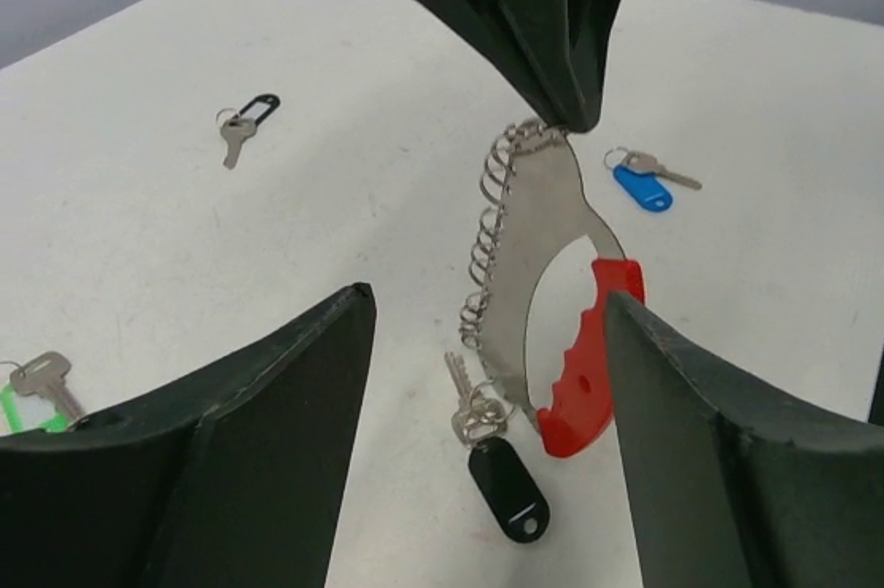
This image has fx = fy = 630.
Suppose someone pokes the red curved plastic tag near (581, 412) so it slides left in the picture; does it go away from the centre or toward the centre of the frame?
toward the centre

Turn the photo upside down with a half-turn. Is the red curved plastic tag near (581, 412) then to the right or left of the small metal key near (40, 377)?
left

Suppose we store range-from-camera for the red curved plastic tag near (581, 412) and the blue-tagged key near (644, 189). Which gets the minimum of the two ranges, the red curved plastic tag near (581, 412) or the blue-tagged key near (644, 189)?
the red curved plastic tag

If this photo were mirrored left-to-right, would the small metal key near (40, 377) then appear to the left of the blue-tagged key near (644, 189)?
no

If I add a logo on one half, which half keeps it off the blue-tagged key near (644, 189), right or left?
left

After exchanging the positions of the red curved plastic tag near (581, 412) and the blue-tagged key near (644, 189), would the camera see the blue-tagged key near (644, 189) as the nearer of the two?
yes

